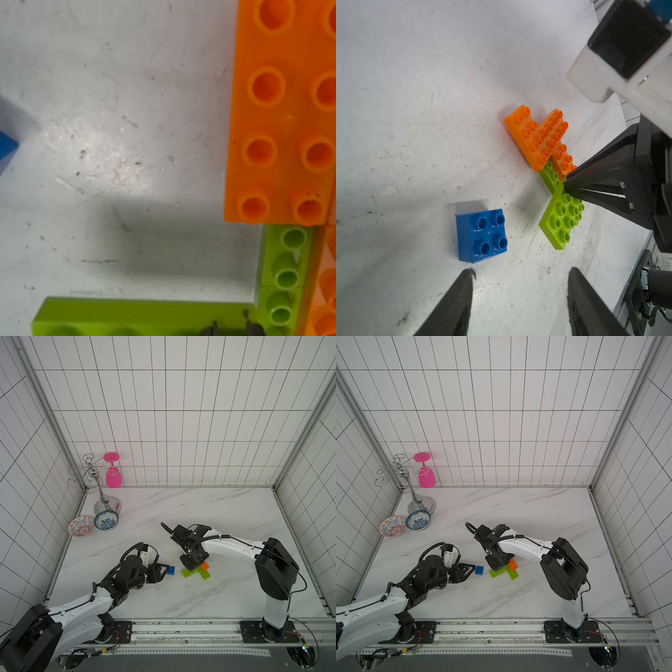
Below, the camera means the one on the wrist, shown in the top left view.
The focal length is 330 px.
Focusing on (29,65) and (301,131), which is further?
(29,65)

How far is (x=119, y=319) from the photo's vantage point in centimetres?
10.0

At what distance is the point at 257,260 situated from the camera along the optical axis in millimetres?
126

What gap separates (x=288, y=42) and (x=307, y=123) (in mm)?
20

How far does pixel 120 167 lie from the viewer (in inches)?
4.66

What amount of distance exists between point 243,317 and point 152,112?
0.213 ft

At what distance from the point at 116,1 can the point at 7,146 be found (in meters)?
0.054

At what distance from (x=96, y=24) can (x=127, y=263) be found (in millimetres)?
80

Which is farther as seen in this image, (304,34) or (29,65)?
(29,65)

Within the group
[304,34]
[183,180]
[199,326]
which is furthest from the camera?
[183,180]

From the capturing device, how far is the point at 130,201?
0.404 ft

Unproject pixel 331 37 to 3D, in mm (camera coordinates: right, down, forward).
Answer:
(38, -29, 71)

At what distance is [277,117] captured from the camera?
0.274ft

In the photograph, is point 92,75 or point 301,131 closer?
point 301,131

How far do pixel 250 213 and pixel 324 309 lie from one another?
4.4 cm

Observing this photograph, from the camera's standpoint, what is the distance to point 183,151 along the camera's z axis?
11.3cm

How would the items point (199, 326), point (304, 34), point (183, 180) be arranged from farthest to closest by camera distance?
1. point (183, 180)
2. point (199, 326)
3. point (304, 34)

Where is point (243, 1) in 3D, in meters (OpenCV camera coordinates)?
(0.018, -0.037, 0.075)

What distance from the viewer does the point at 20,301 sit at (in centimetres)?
14.8

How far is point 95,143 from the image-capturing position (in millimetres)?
116

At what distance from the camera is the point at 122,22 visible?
0.100 m

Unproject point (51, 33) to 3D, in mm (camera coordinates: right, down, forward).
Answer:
(-32, -37, 104)
